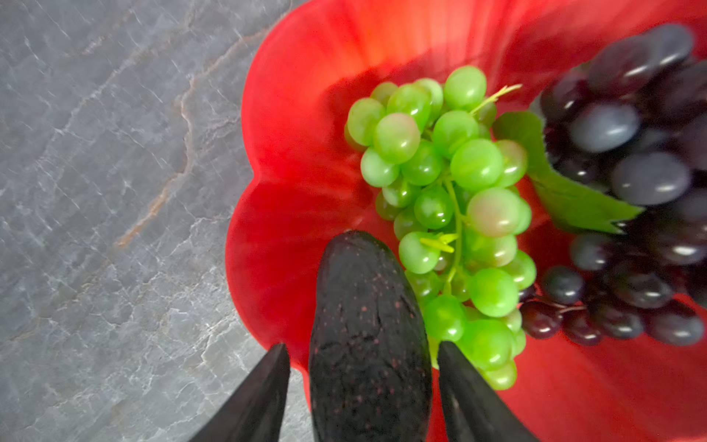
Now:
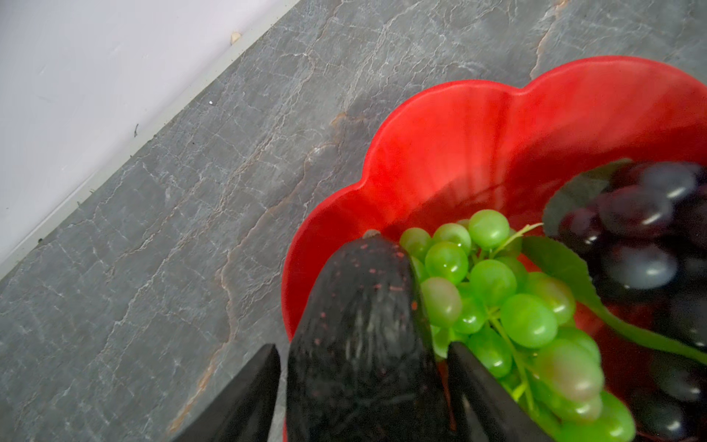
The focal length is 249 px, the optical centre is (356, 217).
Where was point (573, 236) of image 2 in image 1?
[551, 103]
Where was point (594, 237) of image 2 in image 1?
[572, 102]
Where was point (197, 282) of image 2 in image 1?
[153, 105]
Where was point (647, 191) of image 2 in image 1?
[643, 40]
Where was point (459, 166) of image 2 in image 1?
[462, 23]
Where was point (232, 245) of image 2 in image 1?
[196, 71]
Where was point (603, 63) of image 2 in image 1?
out of view
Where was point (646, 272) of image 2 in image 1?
[608, 131]
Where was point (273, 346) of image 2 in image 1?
on the gripper
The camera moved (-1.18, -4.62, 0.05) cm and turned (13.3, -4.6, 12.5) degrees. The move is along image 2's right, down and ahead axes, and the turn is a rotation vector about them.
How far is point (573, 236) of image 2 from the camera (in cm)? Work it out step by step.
In image 1: (551, 103)
Lens distortion: small, but non-square pixels can throw off triangulation
Depth ≈ 10.6 cm
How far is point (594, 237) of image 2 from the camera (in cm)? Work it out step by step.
In image 1: (572, 102)
Lens distortion: small
Without the rotation = (572, 102) rotated by (-13.3, 4.6, -12.5) degrees = (562, 117)
Parallax in y = 117 - 237 = -120 px
Pixels from centre = 117 - 217 = -100 px
Depth = (focal length * move down - pixels from centre * move ahead) / parallax = (249 * (-4.62) - (-100) * 0.05) / (-120) = (-1150.38 - (-5)) / (-120) = -1145.38 / (-120) = 9.5 cm
